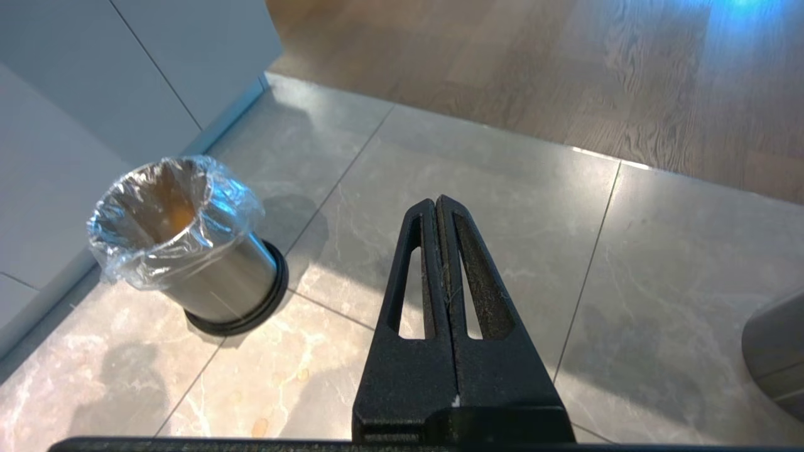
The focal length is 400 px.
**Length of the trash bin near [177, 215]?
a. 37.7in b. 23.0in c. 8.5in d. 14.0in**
d

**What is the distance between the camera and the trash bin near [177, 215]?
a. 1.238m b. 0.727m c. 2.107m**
b

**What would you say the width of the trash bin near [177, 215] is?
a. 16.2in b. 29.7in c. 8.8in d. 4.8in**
c

